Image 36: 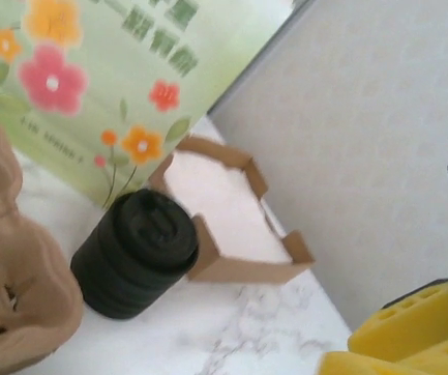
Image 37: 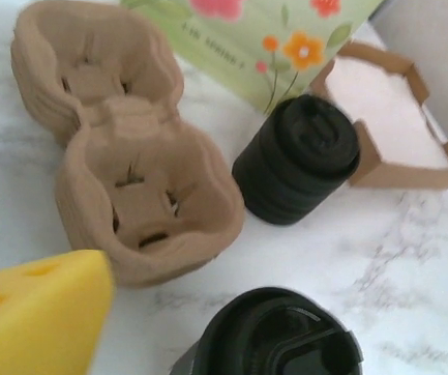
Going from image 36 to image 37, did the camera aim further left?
Yes

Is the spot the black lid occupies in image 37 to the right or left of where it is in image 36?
Right

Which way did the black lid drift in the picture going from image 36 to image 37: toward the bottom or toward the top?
Toward the top

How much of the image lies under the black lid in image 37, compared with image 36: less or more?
More

